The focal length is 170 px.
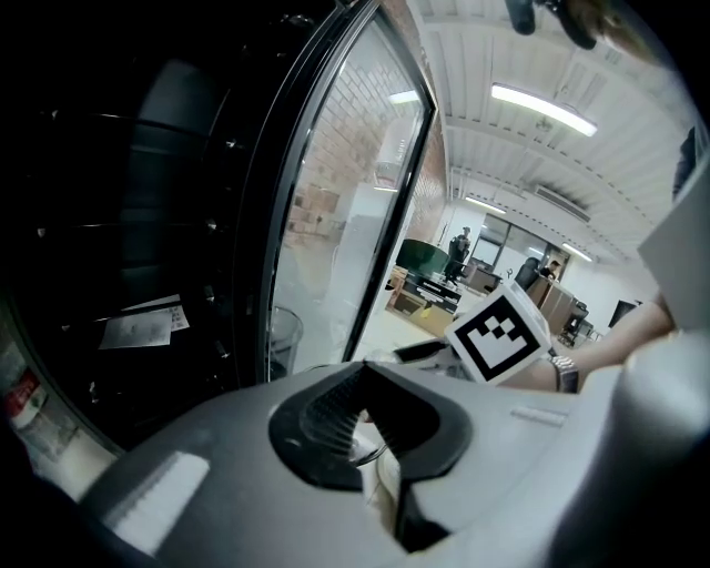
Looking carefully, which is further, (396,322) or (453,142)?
(453,142)

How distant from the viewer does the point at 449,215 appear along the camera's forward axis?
4493 mm

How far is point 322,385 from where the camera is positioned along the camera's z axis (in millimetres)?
75

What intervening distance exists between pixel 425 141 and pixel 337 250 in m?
0.418

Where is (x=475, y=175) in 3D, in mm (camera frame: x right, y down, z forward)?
(2724, -2500, 3091)

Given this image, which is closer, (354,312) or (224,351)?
(224,351)

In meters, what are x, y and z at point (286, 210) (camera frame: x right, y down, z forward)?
(-0.094, -0.093, 0.199)

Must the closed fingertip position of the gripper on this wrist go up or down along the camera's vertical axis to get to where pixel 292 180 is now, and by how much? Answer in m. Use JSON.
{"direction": "up", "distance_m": 0.177}

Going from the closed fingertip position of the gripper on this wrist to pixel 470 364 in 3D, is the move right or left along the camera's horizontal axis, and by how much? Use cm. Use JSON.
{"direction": "right", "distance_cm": 8.1}

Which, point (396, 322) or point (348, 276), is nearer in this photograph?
point (348, 276)

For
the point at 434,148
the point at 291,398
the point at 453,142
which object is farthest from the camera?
the point at 453,142

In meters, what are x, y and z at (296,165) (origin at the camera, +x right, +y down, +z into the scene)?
(-0.076, -0.141, 0.173)

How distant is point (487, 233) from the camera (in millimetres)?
4248

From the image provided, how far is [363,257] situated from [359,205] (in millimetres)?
145

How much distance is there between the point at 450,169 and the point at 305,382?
15.514 feet

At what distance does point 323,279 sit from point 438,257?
2052 mm

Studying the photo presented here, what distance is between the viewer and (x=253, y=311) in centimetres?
22.6

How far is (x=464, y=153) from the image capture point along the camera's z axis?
259.2 cm

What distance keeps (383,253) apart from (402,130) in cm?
33.6

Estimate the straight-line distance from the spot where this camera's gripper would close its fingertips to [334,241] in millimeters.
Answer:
286

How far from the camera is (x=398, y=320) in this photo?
1.397 m

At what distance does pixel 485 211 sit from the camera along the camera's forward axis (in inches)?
159.66

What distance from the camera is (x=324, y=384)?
0.251 feet

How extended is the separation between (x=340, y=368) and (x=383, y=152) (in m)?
0.421

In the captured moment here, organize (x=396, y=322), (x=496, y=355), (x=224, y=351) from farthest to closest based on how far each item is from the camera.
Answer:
(x=396, y=322), (x=224, y=351), (x=496, y=355)

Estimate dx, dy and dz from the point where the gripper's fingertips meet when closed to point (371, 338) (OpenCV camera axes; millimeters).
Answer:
(69, 319, 950)

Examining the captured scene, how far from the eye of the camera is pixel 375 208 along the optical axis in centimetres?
39.8
